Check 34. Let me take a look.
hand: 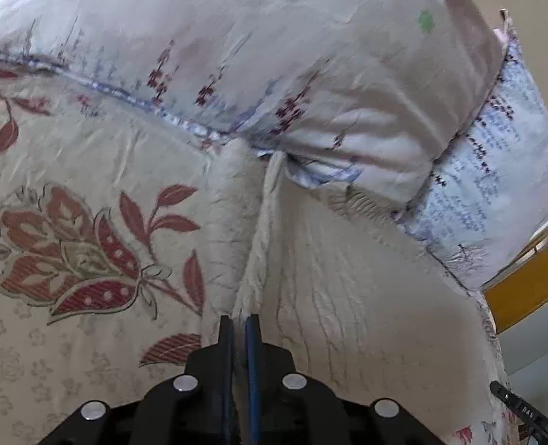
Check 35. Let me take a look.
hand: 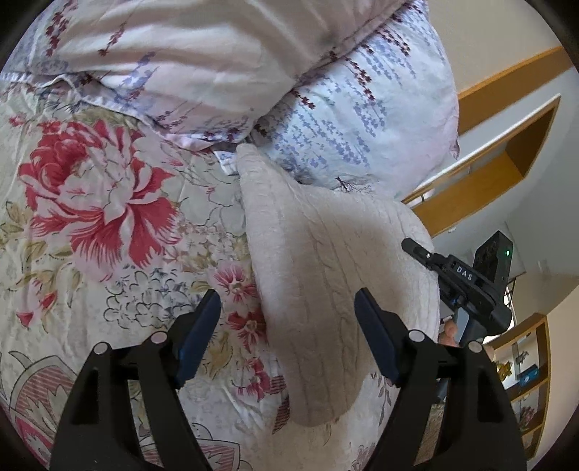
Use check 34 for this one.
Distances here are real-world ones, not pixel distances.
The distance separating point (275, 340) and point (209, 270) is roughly 5.2 cm.
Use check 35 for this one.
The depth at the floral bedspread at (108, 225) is 9.4 cm.
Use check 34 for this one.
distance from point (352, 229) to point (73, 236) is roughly 24.4 cm
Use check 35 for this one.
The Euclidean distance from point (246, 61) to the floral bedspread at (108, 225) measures 16.0 cm.
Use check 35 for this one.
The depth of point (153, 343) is 6.6 cm.
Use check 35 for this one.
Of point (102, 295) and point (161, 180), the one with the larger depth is point (161, 180).
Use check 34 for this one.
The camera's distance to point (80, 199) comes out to 13.3 cm.
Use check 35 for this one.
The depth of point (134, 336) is 8.1 cm.
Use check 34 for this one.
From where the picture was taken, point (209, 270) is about 15.5 cm away.
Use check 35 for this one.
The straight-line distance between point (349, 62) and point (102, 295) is 33.0 cm.
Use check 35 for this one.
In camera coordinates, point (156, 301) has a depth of 10.0 cm.
